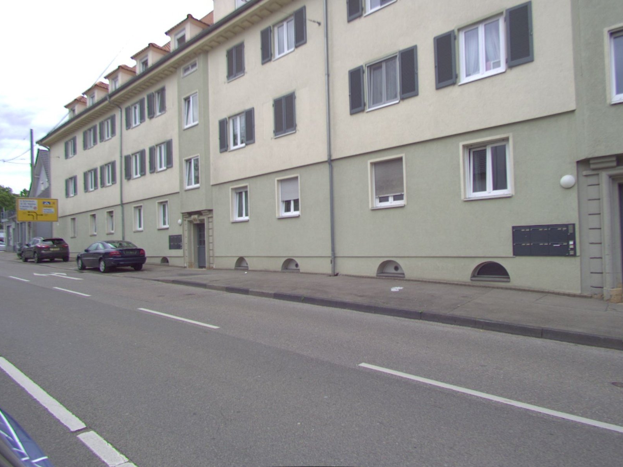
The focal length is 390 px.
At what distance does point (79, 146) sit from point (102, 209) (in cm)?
628

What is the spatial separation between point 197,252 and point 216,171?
414 centimetres

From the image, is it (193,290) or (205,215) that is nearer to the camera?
(193,290)

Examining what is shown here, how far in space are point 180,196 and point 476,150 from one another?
13.7 metres

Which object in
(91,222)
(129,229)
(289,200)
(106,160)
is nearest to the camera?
(289,200)

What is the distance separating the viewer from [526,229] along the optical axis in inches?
356

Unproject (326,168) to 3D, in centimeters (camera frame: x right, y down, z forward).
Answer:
(51, -214, 1307)

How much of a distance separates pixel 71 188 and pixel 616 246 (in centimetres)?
3304

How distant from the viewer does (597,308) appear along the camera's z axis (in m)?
7.42

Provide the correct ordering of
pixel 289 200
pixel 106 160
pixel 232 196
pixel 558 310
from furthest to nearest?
pixel 106 160 → pixel 232 196 → pixel 289 200 → pixel 558 310

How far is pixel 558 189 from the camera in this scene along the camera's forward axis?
28.4 feet

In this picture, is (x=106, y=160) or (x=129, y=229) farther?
(x=106, y=160)

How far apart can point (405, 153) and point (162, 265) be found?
14828 millimetres

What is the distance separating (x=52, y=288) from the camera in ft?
44.7

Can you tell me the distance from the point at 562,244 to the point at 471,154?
3122 millimetres

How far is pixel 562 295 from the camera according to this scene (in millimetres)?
8530

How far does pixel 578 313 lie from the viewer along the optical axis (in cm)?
688

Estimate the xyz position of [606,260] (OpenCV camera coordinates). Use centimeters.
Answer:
(620, 55, 811)

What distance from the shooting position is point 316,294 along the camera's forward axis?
382 inches

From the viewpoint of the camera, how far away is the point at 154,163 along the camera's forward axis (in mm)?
20821

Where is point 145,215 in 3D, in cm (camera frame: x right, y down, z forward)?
(-923, -95, 2167)

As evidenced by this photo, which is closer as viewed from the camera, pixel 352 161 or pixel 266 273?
pixel 352 161

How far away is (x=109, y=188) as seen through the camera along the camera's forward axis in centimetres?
2497
